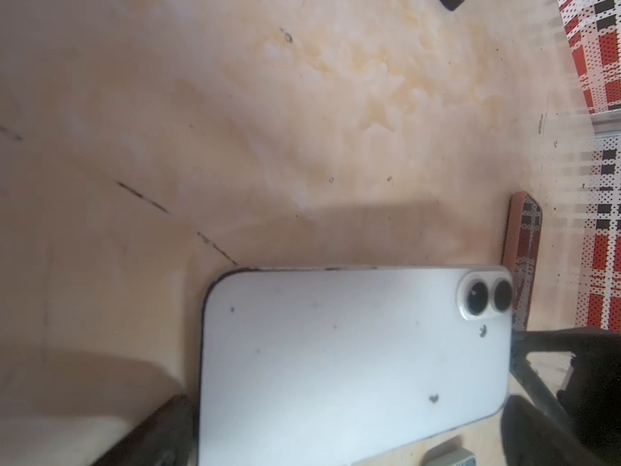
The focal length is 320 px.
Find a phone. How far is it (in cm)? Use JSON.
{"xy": [351, 362], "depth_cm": 11.8}
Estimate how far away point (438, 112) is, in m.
0.195
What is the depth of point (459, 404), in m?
0.146
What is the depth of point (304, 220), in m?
0.126
